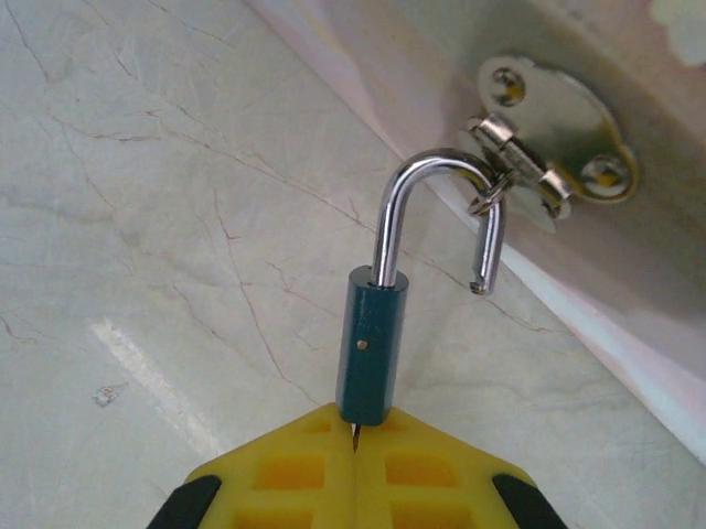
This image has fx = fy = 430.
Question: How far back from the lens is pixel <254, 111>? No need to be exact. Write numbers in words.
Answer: Fourteen centimetres

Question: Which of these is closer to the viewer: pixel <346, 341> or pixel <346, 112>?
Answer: Pixel <346, 341>

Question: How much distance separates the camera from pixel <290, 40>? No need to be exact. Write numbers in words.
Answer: Fourteen centimetres

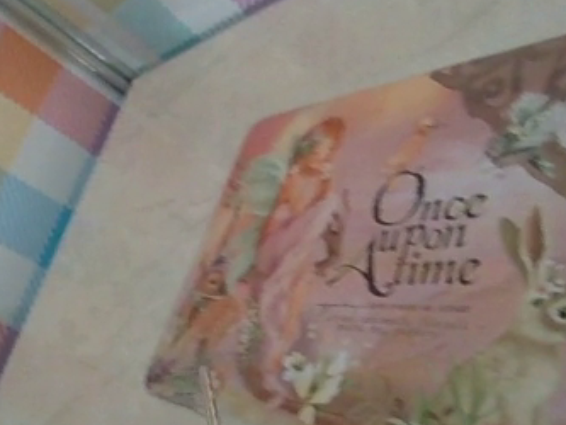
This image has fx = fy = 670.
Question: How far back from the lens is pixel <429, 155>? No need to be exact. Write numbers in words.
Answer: Thirty centimetres

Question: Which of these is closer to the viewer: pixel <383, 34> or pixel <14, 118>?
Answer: Pixel <383, 34>

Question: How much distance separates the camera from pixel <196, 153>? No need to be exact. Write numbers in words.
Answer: Sixty-five centimetres

